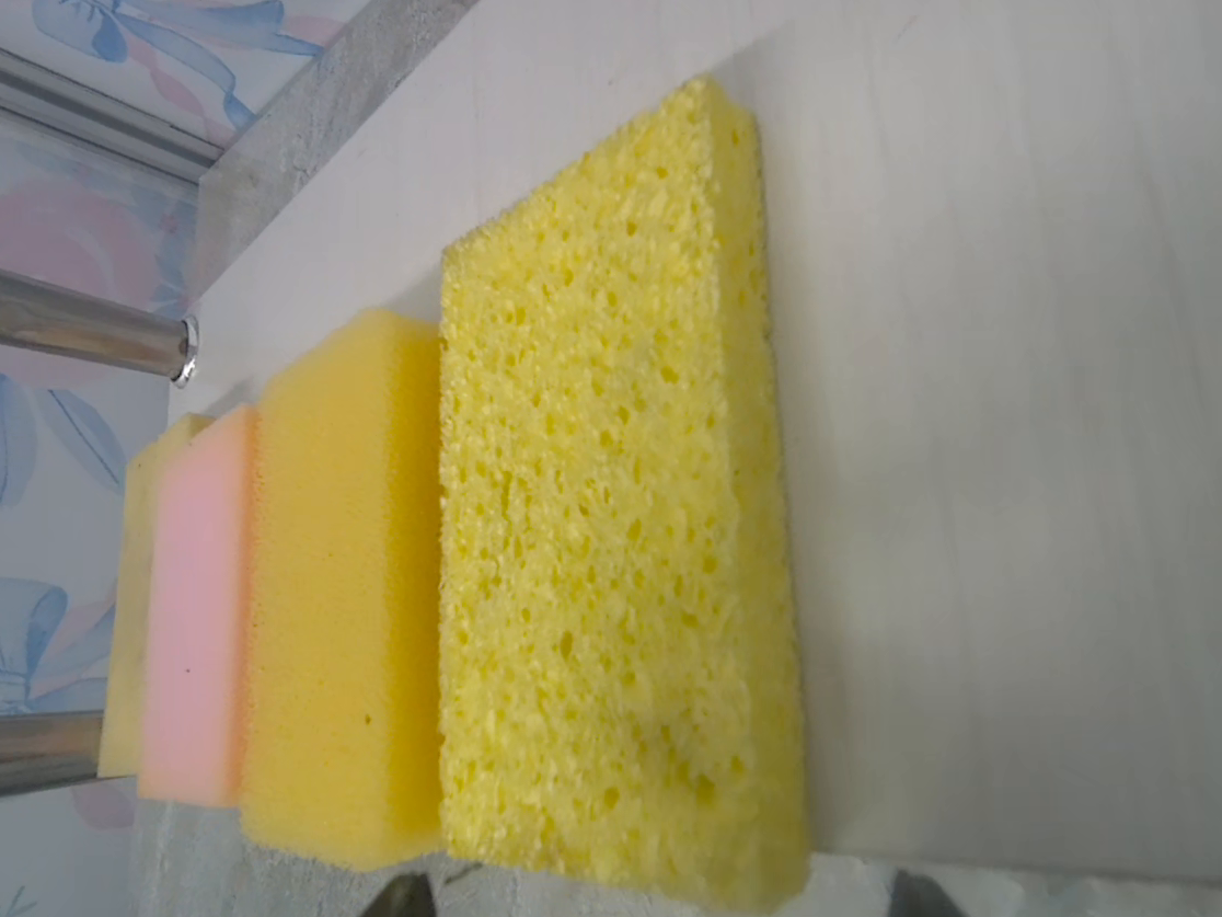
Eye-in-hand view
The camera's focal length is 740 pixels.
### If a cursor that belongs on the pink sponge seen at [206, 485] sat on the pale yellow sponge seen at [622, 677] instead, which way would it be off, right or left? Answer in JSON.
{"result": "right"}

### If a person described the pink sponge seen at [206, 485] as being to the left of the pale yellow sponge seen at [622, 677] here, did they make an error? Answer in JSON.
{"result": "no"}

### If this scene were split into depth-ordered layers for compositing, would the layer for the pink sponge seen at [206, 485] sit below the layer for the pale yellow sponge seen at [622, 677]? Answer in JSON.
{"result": "yes"}

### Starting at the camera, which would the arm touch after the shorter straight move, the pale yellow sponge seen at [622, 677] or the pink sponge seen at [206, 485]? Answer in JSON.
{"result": "the pale yellow sponge"}

